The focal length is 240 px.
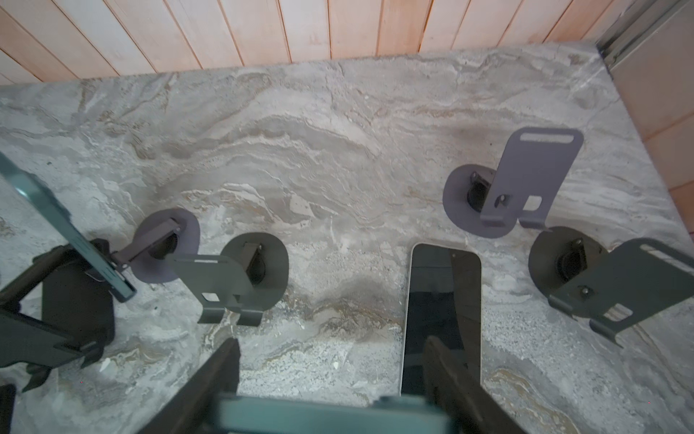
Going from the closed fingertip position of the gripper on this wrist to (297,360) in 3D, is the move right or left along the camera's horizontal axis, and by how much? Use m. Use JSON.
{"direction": "left", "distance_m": 0.031}

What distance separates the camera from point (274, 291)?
0.859ft

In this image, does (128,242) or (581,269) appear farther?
(128,242)

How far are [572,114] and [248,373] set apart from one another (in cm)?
47.9

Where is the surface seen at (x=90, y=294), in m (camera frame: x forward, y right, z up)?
(0.268, -0.264, -0.085)

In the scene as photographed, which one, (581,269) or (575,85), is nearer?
(581,269)

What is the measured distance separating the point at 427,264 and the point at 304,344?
0.481ft

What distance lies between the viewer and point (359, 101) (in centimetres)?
33.6

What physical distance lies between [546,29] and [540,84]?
3.80 inches

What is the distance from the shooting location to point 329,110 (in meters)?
0.33

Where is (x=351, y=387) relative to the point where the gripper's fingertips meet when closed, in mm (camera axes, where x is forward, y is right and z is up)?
(136, 22, -105)

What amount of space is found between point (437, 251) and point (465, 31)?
0.31m

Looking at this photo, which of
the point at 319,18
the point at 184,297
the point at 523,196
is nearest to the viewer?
the point at 523,196

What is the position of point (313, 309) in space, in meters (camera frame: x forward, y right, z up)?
(0.254, -0.017, -0.095)

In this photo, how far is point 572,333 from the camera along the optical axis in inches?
9.27

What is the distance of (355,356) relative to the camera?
0.24 m

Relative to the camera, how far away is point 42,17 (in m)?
0.33

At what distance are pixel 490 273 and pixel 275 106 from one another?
0.33 m

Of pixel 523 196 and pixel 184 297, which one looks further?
pixel 184 297

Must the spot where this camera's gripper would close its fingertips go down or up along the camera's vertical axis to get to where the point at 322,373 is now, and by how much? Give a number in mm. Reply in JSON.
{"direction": "down", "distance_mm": 96}

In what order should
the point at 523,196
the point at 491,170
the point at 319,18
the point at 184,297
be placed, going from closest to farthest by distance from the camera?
the point at 523,196 → the point at 184,297 → the point at 491,170 → the point at 319,18

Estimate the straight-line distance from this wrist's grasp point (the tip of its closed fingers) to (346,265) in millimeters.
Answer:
173

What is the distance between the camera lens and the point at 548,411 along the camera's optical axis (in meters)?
0.22

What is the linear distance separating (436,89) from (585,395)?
1.129 ft

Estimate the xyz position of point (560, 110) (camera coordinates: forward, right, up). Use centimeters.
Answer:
(31.3, 29.8, 12.3)

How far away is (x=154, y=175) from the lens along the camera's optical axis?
12.54 inches

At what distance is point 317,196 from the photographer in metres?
0.29
